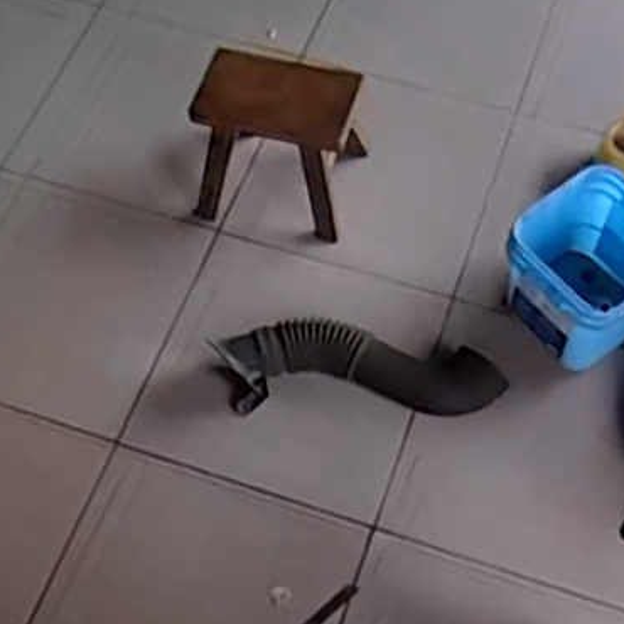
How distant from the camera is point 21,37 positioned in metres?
2.14

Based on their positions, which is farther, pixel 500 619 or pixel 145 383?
pixel 145 383

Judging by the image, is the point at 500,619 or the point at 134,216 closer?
the point at 500,619

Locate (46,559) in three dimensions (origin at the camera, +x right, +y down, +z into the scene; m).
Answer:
(-0.352, 0.327, 1.364)

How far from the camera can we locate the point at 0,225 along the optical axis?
1.65 m

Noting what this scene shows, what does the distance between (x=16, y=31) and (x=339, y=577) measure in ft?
4.40

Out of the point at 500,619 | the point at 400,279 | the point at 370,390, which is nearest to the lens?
the point at 500,619

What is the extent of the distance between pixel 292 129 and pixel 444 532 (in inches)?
23.91

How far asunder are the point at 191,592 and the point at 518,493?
0.48 meters

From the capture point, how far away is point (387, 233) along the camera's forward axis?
5.633 ft

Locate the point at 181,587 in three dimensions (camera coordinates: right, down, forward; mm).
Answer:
(-175, 370, 1374)

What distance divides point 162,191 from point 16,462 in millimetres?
498

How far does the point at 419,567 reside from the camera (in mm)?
1412

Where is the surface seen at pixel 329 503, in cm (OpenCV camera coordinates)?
(2.5, 27.2, 145.6)

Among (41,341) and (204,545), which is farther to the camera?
(41,341)

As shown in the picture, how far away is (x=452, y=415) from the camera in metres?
1.48

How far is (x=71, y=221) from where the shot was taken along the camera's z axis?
1.65 meters

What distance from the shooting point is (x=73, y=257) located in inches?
64.38

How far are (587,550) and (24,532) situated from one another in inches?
30.52

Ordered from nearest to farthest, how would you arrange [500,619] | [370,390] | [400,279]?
1. [500,619]
2. [370,390]
3. [400,279]

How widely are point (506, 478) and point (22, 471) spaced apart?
26.90 inches

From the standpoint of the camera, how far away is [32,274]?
1613 millimetres

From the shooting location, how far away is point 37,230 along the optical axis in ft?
5.39
